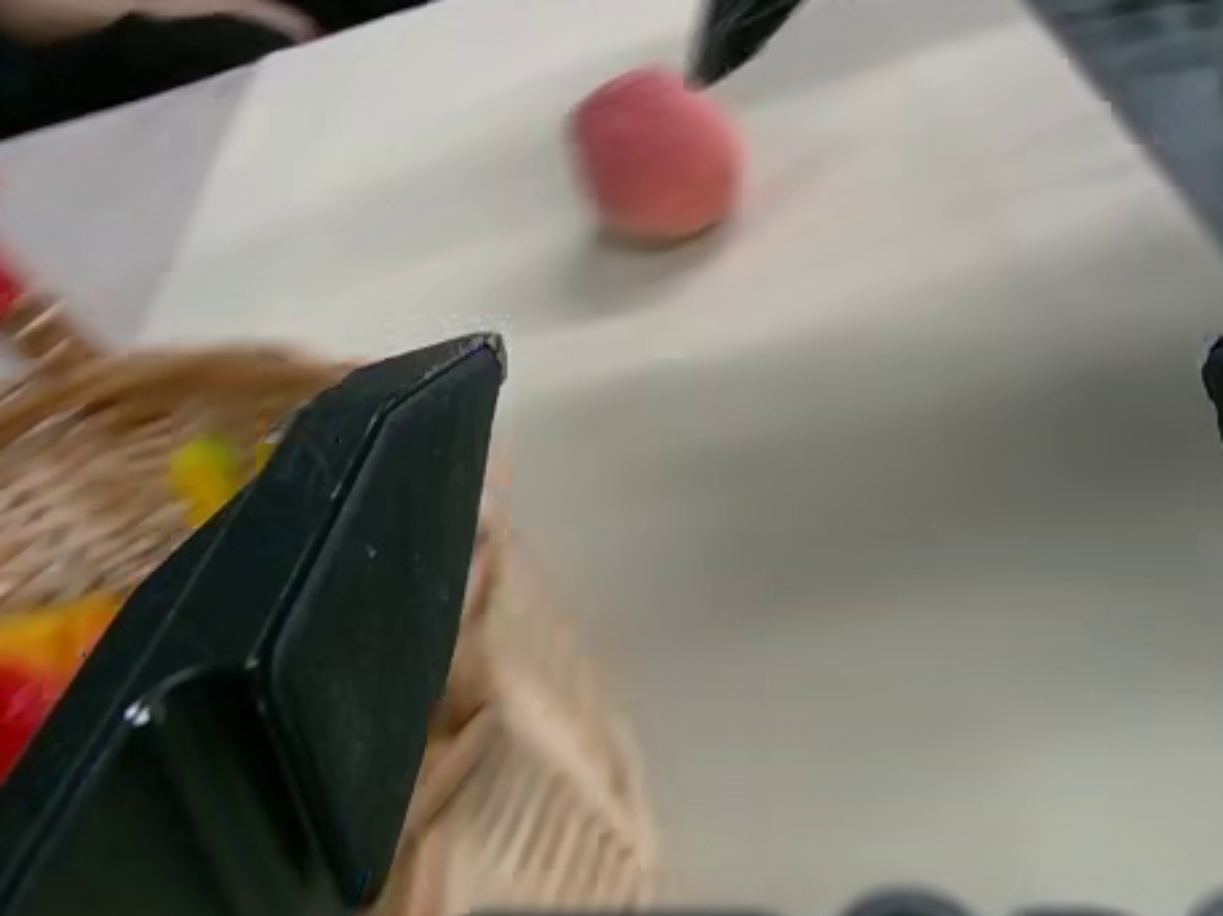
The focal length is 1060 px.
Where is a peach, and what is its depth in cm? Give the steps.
Pixel: (655, 153)
Edge pixels: (625, 76), (690, 239)
Span in pixels = sqrt((690 - 625)**2 + (239 - 76)**2) = 175 px
True span ~ 6.3 cm
Distance = focal length * true span / span in pixels = 1060 * 6.3 / 175 = 38.2 cm
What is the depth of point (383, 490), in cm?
7.4
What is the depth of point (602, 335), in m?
0.378
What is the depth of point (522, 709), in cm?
20.9
